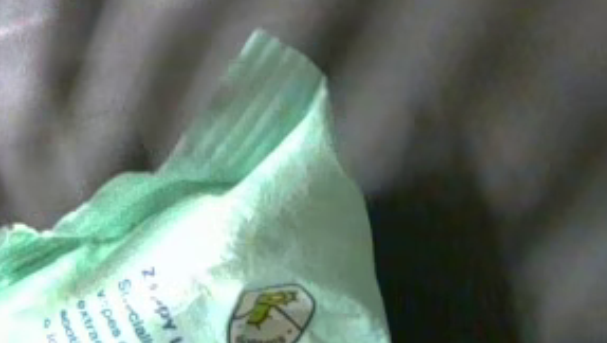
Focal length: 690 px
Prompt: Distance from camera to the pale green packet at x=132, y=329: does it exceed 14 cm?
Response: No.

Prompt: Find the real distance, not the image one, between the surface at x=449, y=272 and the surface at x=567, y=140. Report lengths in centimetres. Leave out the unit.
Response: 2.4

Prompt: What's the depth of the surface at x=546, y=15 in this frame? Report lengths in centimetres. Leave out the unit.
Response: 9.1

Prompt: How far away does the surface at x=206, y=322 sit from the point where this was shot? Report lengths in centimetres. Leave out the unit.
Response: 8.2

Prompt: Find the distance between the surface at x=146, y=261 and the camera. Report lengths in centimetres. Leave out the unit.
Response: 8.5

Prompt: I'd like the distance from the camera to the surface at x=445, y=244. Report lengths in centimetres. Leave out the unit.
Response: 10.0

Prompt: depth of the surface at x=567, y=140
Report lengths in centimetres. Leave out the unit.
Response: 9.3

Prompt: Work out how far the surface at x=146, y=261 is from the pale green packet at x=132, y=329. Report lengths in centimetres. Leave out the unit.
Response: 0.9

